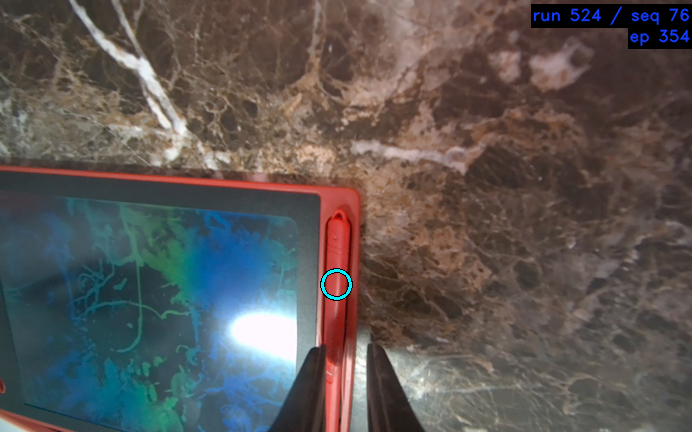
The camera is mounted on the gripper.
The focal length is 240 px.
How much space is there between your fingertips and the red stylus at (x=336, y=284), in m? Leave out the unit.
0.027
